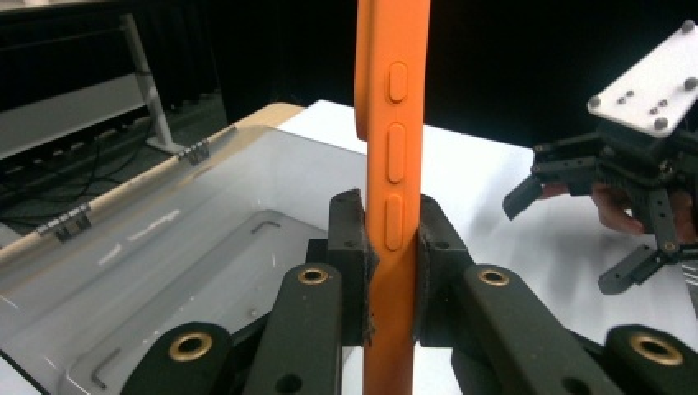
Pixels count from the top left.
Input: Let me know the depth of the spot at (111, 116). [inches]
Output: 59.4 inches
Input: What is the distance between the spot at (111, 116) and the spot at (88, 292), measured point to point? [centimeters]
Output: 151.3 centimeters
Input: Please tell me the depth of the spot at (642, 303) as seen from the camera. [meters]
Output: 0.301 meters
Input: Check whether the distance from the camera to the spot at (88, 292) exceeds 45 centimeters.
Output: No
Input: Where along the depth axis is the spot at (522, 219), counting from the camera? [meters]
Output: 0.383 meters
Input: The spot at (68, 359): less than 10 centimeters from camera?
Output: No
